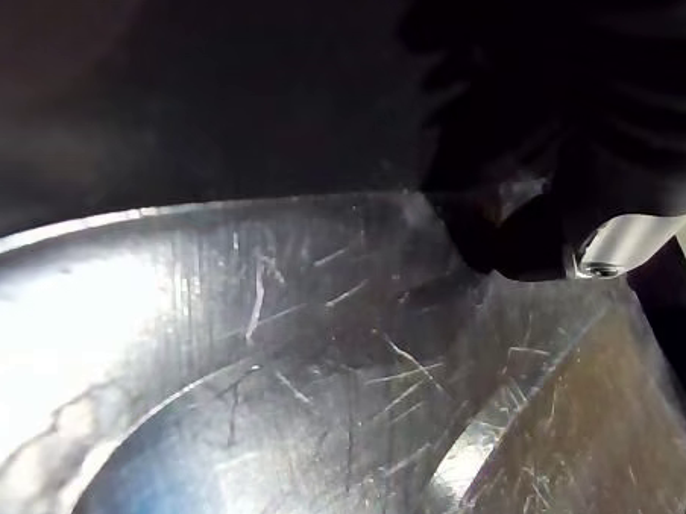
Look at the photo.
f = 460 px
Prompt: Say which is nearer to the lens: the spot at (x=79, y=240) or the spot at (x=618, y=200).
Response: Between the spot at (x=79, y=240) and the spot at (x=618, y=200), the one that comes first in depth is the spot at (x=618, y=200).

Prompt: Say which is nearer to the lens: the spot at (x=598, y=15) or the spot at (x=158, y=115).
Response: Between the spot at (x=598, y=15) and the spot at (x=158, y=115), the one that comes first in depth is the spot at (x=598, y=15).

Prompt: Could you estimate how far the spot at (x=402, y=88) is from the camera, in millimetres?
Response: The camera sees the spot at (x=402, y=88) at a depth of 127 millimeters.

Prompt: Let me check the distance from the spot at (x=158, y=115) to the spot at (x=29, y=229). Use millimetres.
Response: The distance from the spot at (x=158, y=115) to the spot at (x=29, y=229) is 38 millimeters.

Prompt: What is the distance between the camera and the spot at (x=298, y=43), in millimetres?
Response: The spot at (x=298, y=43) appears at a camera distance of 115 millimeters.

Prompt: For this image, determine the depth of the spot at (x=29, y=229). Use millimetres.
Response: Measured from the camera, the spot at (x=29, y=229) is 111 millimeters away.

